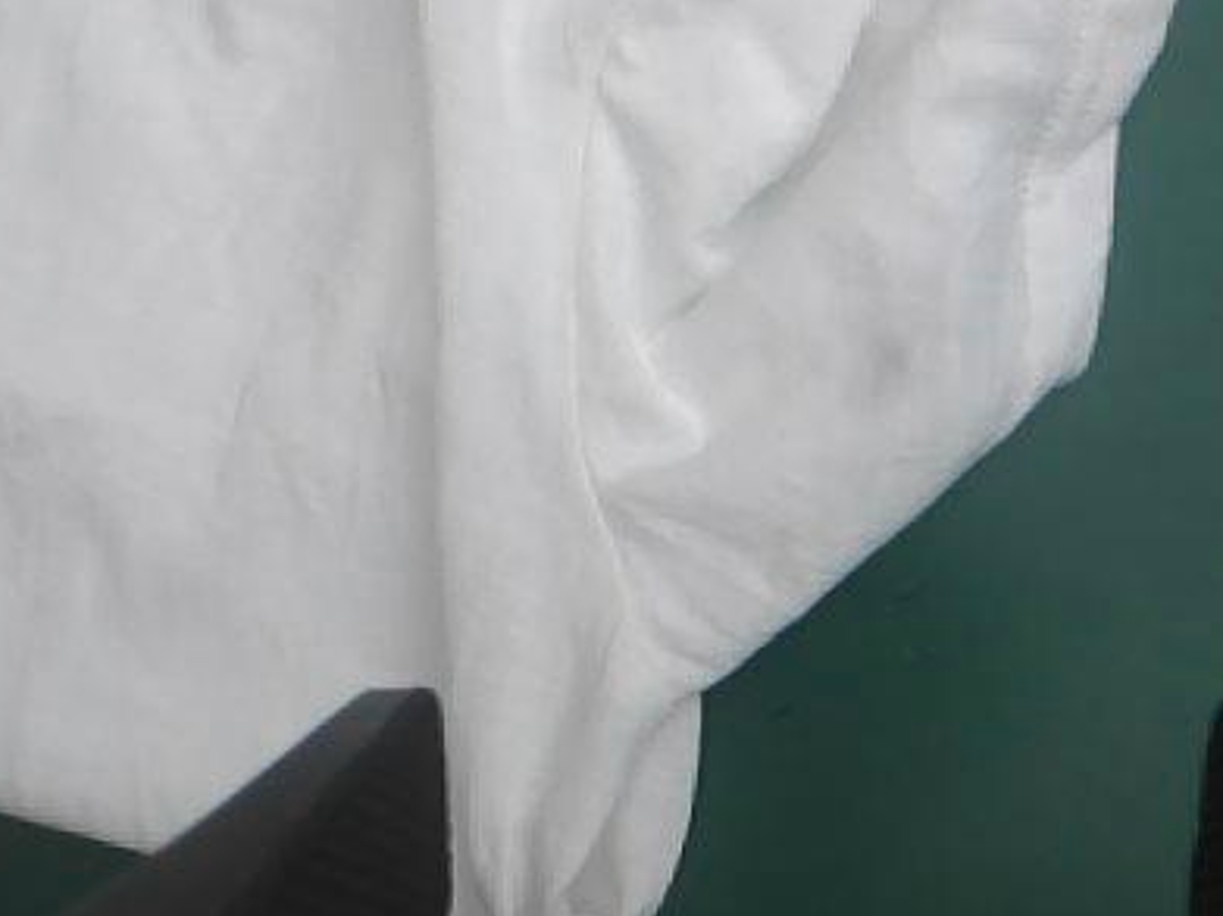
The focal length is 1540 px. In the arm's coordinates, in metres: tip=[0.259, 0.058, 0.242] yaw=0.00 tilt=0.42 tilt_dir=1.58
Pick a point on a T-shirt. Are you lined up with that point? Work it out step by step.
T-shirt: pixel (445, 198)
Where the gripper would land: (814, 620)
Offset right in the picture: about -0.065 m
Offset up in the picture: about 0.074 m
Picture right, in the arm's axes = (cos(yaw), sin(yaw)) = (cos(0.00), sin(0.00)) = (1.000, 0.000)
Picture up, in the arm's axes = (-sin(yaw), cos(yaw)) = (0.000, 1.000)
Move = offset right * picture right + offset up * picture up = -0.065 * (1.000, 0.000) + 0.074 * (0.000, 1.000) = (-0.065, 0.074) m
New position = tip + move = (0.259, 0.058) + (-0.065, 0.074) = (0.194, 0.132) m
Length of the move = sqrt((-0.065)^2 + 0.074^2) = 0.098 m
Lined up (within 0.02 m)? 0.098 >= 0.02, so no
